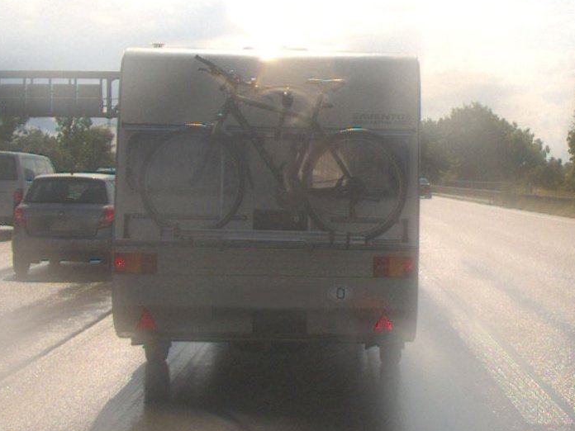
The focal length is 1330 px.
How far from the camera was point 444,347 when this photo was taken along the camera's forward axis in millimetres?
9144

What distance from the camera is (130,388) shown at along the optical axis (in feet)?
30.3

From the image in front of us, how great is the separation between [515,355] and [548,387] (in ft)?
5.82

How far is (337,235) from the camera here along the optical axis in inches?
343

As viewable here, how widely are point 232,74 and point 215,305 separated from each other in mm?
1528

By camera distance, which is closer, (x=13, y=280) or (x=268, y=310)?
(x=268, y=310)

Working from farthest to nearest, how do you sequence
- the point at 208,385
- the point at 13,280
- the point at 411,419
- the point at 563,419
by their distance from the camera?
the point at 13,280
the point at 208,385
the point at 411,419
the point at 563,419

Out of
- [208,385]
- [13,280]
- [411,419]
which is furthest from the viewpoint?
[13,280]

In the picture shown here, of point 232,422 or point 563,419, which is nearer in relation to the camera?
point 563,419

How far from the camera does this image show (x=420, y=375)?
9110 mm

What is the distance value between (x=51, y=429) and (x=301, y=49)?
10.3ft

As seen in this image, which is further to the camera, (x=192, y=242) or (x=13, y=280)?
(x=13, y=280)

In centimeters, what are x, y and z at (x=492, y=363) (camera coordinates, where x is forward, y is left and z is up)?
(1096, -170, -117)

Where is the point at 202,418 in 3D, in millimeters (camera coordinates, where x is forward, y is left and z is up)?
(8928, 555, -1280)

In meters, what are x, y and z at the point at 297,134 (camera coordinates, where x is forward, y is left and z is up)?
(8.92, -0.07, 0.52)

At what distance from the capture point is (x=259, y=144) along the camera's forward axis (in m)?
8.91

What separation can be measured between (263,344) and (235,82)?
1955 millimetres

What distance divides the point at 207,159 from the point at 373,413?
200cm

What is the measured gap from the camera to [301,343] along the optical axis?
9665 millimetres

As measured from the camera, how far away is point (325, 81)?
9.00 metres

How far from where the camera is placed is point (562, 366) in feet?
35.5

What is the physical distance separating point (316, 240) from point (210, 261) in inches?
32.6

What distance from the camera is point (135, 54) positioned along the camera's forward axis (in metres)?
9.44
